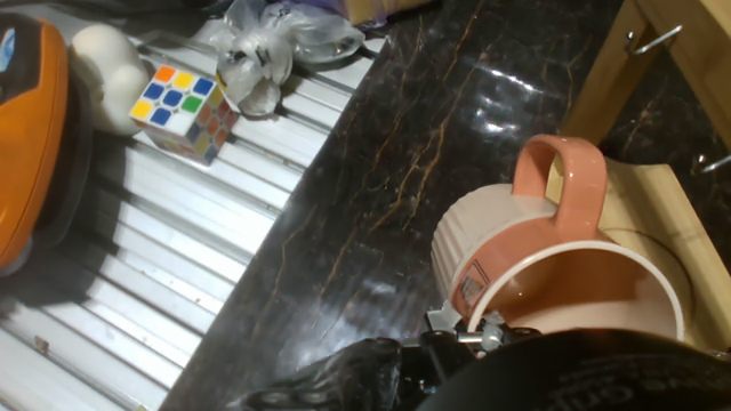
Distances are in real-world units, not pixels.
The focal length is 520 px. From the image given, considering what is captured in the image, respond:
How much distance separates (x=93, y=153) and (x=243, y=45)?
0.181 m

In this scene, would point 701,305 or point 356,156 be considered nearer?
point 701,305

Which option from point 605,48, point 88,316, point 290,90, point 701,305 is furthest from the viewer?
point 290,90

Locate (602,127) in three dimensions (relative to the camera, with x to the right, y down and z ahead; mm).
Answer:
(154, -55, 348)

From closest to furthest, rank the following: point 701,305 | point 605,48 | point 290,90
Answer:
point 605,48
point 701,305
point 290,90

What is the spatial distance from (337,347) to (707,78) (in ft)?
0.956

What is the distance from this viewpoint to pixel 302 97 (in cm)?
48.3

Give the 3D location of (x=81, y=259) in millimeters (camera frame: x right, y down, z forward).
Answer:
(-249, 43, 443)

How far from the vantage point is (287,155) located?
462 mm

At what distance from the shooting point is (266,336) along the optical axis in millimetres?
403

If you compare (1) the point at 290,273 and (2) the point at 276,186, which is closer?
(1) the point at 290,273

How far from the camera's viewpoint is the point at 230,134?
0.475 meters

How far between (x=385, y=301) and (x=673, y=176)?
0.247 metres

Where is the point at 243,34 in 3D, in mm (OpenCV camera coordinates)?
(-108, -146, 434)

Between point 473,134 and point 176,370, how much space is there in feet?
1.015

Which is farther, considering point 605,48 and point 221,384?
point 221,384

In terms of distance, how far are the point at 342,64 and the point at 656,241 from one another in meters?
0.309

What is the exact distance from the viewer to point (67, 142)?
401mm

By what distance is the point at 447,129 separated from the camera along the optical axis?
1.491 ft

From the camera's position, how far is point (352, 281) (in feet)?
1.353

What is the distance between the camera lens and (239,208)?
44.7 centimetres

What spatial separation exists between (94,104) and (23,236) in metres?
0.145

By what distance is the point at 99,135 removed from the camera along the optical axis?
48.6 cm
